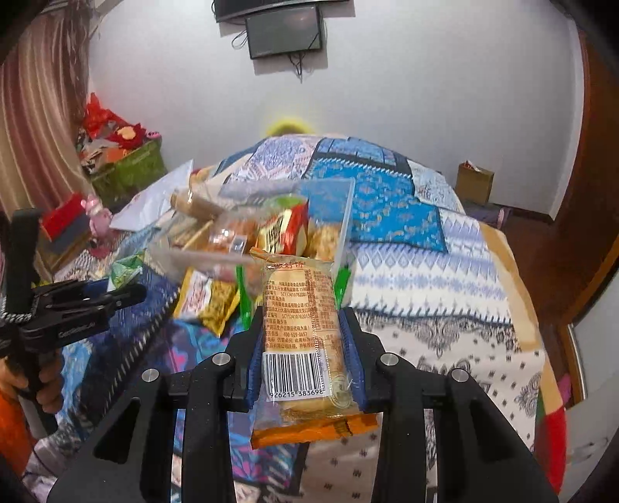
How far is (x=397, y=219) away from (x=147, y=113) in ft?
6.01

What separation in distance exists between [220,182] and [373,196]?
0.32 m

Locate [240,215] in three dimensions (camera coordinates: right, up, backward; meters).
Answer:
(-0.085, 0.056, -0.315)

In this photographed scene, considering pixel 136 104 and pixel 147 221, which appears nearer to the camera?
pixel 147 221

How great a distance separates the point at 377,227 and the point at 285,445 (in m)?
0.29

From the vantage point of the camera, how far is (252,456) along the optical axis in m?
0.13

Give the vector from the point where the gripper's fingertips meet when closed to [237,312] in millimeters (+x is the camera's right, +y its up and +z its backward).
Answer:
(-73, -24, -122)

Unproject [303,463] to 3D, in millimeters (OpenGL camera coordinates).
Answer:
(1, -151, -127)

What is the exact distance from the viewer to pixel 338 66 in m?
0.96

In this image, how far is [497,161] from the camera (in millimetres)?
1067

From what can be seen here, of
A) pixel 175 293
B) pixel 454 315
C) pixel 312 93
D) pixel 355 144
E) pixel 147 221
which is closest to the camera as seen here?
pixel 454 315

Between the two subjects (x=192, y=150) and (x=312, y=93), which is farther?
(x=192, y=150)

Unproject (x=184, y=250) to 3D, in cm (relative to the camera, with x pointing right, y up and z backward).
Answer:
(-15.0, 0.9, -27.8)

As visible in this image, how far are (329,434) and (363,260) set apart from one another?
243mm

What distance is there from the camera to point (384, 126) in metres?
1.15

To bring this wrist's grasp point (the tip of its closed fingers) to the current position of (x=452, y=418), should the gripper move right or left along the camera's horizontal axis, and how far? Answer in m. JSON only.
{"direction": "right", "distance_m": 0.043}

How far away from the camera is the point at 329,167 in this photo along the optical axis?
48.2 cm

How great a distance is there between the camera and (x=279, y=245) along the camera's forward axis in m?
0.23

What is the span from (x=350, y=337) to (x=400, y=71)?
54.43 inches

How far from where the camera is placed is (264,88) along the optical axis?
1.10 meters

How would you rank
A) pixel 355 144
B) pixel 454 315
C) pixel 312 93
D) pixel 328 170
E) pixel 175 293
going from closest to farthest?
pixel 454 315, pixel 175 293, pixel 328 170, pixel 355 144, pixel 312 93

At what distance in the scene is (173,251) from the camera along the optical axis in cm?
25.8

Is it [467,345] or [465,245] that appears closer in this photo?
[467,345]

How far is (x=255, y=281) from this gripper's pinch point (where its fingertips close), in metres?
0.11

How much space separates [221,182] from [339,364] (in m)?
0.49

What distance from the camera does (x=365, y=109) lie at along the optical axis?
1102mm

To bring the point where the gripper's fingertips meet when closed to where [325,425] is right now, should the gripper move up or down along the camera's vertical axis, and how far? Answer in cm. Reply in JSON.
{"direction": "down", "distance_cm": 2.9}
